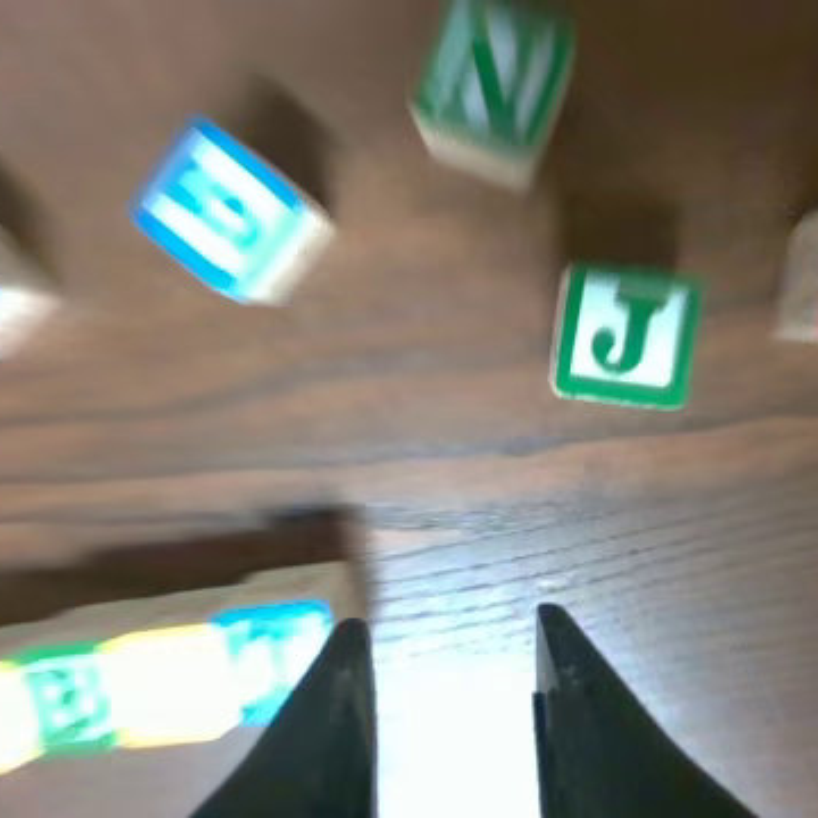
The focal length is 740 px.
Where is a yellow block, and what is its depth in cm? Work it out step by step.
Location: (169, 678)
Edge pixels: (159, 630), (181, 741)
Size in the image = sqrt((181 - 159)**2 + (741 - 630)**2) = 113 px
Actual size ~ 3.0 cm
Distance = focal length * actual size / size in the image = 740 * 3.0 / 113 = 19.6 cm
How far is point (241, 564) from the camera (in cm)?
21.3
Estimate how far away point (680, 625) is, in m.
0.201
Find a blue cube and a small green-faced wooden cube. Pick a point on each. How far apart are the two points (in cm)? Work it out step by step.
Blue cube: pixel (228, 216), depth ~ 16.9 cm
Small green-faced wooden cube: pixel (496, 76), depth ~ 15.8 cm
Difference in the image plane ~ 6.7 cm
Depth difference = 16.9 - 15.8 = 1.1 cm
Total distance = sqrt(difference in the image plane**2 + depth difference**2) = sqrt(6.7**2 + 1.1**2) = 6.8 cm
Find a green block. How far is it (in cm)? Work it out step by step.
Location: (628, 316)
Edge pixels: (617, 404), (633, 269)
Size in the image = sqrt((633 - 617)**2 + (404 - 269)**2) = 136 px
Actual size ~ 3.0 cm
Distance = focal length * actual size / size in the image = 740 * 3.0 / 136 = 16.3 cm
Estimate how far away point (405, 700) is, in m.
0.212
